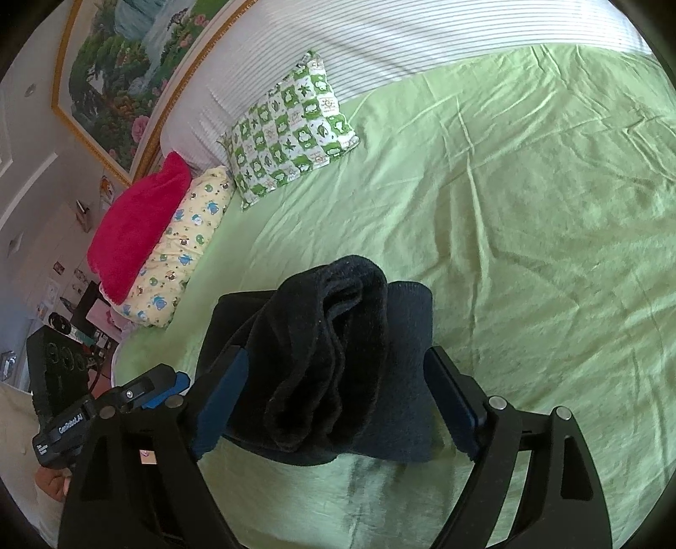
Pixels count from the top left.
How far apart, point to point, are the red pillow seen at (140, 224) and pixel (486, 425)? Tell me briefly.
Answer: 29.4 in
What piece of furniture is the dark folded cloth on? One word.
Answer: Bed
Quick one: depth of pixel (139, 328)? Answer in a sentence.
Answer: It's about 22.2 in away.
Distance of pixel (147, 157) from the lens? Tell me briefly.
Answer: 36.0 in, roughly.
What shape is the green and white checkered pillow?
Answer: It is roughly rectangular.
Which one is closer to the lens, pixel (503, 233) or the red pillow seen at (140, 224), in this image? Answer in a sentence.
Answer: Pixel (503, 233) is in front.
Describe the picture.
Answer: A black gripper reaches toward dark folded fabric on a bed with a light green sheet, with several colourful pillows and a framed landscape picture beyond.
